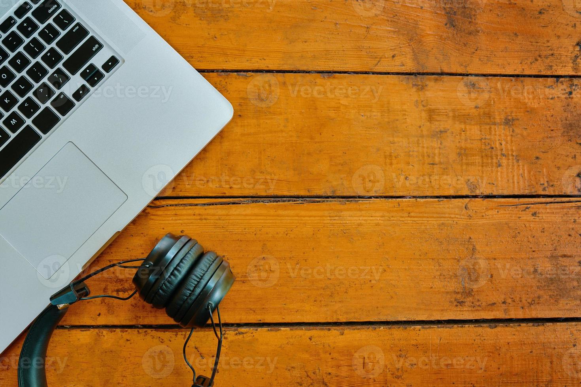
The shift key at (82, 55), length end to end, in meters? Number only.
0.04

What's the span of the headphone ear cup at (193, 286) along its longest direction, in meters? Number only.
0.07

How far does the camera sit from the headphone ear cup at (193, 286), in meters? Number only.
0.48

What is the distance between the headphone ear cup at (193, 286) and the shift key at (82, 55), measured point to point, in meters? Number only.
0.25

